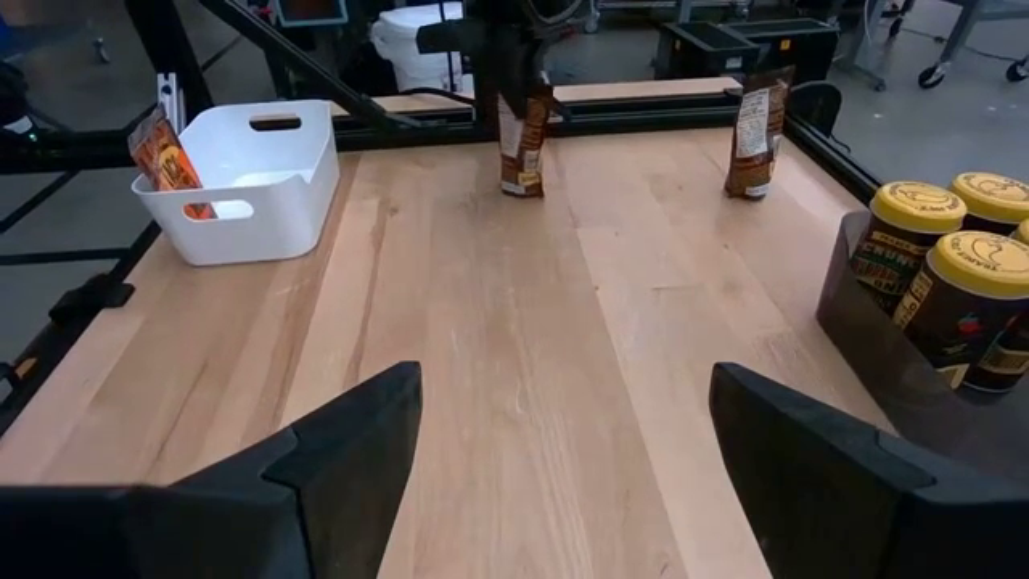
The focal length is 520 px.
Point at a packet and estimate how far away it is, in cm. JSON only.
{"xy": [766, 87], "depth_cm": 49.6}
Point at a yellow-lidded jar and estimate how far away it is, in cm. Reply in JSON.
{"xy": [917, 209], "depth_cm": 31.6}
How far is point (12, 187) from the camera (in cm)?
236.1
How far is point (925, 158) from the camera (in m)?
2.250
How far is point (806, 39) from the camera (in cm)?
215.2
